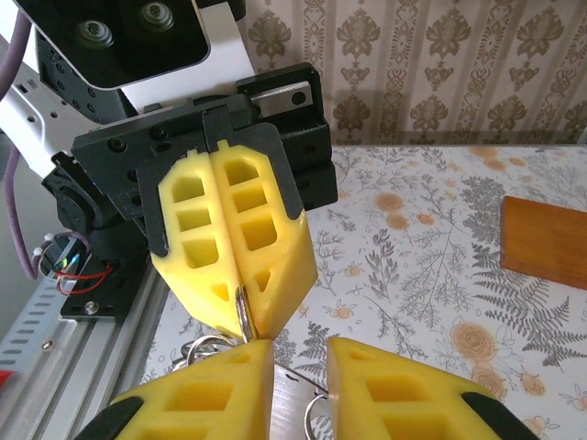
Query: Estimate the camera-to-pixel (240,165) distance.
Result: About 125 mm.
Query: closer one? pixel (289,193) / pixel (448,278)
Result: Pixel (289,193).
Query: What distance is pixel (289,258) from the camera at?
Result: About 108 mm.
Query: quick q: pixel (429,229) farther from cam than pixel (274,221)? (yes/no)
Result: Yes.
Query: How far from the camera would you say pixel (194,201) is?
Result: About 117 mm.
